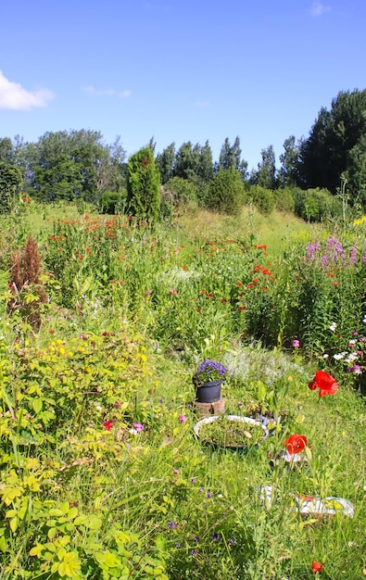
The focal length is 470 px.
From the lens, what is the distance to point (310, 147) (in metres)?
32.9

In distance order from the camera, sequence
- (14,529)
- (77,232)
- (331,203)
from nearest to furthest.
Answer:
(14,529) < (77,232) < (331,203)

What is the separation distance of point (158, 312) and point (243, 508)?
3.34 metres

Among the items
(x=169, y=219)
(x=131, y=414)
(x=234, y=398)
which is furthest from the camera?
(x=169, y=219)

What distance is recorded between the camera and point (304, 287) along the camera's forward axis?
15.4 ft

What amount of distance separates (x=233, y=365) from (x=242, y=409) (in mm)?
693

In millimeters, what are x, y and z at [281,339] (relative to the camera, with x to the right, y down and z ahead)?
(1020, 515, 4898)

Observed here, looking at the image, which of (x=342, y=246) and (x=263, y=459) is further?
(x=342, y=246)

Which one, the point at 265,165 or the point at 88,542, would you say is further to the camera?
the point at 265,165

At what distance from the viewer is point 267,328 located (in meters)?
5.17

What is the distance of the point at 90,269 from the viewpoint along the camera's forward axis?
5797 millimetres

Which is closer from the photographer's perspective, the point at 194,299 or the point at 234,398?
the point at 234,398

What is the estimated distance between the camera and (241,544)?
1.62 meters

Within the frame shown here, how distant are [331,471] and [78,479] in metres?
0.97

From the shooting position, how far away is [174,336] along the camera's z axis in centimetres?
475

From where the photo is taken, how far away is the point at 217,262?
659cm

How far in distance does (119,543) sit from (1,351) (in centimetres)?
128

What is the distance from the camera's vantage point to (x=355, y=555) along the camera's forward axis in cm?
168

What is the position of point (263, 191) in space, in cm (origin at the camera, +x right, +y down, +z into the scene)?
(316, -387, 1848)

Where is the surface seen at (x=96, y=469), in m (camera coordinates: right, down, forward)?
(-0.35, 0.74, 1.94)

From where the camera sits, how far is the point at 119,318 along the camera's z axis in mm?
3926

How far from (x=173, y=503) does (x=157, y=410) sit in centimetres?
88

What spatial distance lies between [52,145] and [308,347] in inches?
1997
